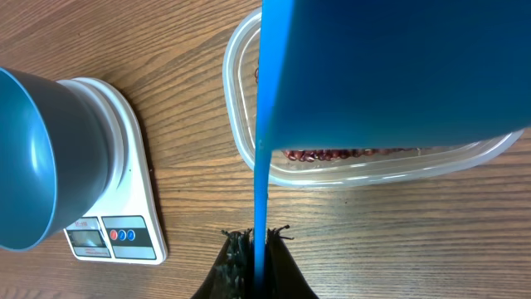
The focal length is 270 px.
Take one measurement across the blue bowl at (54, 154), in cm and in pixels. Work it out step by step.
Real span ~ 13.3 cm
Edge pixels: (54, 82), (54, 232)
Span in the image = 232 - 82 = 150 px
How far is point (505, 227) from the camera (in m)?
0.192
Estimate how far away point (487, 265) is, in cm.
19.9
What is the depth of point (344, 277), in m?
0.240
